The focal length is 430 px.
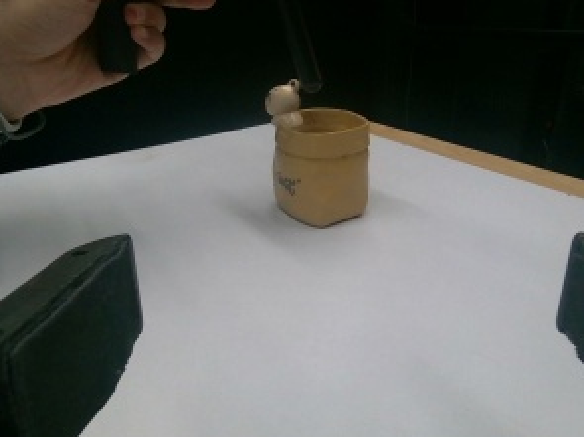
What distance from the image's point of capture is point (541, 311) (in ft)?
0.79

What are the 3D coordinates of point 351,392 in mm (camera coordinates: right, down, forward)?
(28, 80, 196)

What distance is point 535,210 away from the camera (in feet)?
1.16

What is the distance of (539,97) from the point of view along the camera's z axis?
133.0 cm

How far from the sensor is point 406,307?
0.25m

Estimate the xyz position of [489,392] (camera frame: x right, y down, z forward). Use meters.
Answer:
(0.091, 0.080, 0.192)

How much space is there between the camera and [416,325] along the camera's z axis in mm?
235

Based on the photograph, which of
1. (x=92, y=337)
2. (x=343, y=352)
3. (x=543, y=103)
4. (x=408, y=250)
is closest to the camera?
(x=92, y=337)

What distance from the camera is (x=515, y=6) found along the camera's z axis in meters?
1.28

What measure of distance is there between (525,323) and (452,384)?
2.65 inches

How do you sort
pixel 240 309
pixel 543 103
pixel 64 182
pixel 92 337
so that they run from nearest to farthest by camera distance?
pixel 92 337
pixel 240 309
pixel 64 182
pixel 543 103

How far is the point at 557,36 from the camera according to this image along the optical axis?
3.506ft

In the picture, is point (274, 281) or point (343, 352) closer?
point (343, 352)

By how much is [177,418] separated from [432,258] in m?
0.19

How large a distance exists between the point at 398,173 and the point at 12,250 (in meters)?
0.35

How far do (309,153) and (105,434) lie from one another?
211 mm

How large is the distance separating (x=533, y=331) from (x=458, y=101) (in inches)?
53.51

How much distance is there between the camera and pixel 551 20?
4.231ft

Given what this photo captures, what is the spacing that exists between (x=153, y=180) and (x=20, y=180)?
5.63 inches

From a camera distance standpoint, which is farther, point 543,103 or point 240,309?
point 543,103

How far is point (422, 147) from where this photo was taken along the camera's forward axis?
1.859 ft

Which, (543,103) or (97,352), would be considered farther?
(543,103)

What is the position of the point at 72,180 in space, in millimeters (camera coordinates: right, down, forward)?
(-227, -39, 453)
